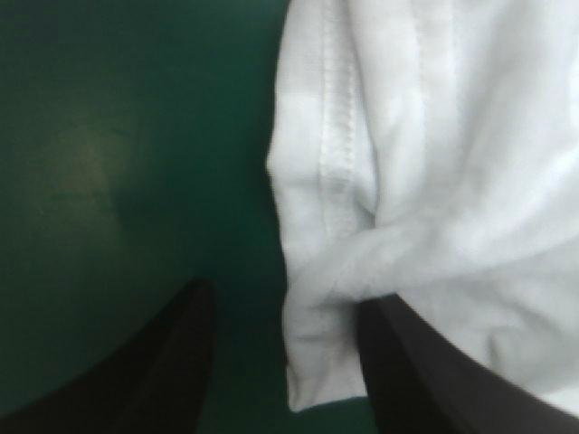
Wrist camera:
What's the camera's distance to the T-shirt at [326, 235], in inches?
Looks like 4.4 inches.
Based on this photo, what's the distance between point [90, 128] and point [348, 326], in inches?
Roughly 3.2 inches.
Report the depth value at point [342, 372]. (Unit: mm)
125 millimeters, roughly.
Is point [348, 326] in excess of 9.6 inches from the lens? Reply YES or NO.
NO
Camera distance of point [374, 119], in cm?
9.9 centimeters from the camera.
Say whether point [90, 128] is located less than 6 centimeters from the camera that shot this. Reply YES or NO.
NO
